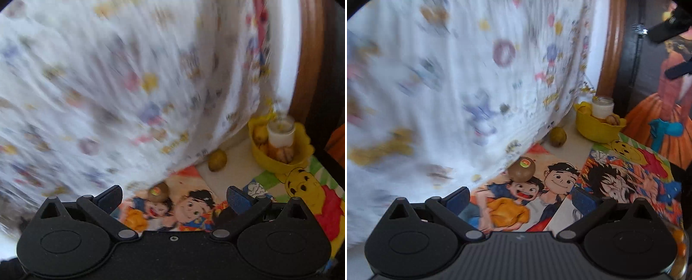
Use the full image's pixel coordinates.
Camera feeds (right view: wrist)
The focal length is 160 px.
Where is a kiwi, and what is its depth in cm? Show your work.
Position in the image: (522, 169)
Opposite edges: (511, 180), (533, 160)
Size in pixels = √((533 - 511)² + (180 - 160)²) = 30 px
Real size ≈ 6.1 cm
Distance = focal length · real size / size in pixels = 160 · 6.1 / 30 = 32.5 cm
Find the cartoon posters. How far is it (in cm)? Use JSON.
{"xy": [554, 183], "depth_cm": 35.2}
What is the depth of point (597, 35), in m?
0.500
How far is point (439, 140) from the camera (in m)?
0.154
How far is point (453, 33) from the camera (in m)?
0.111
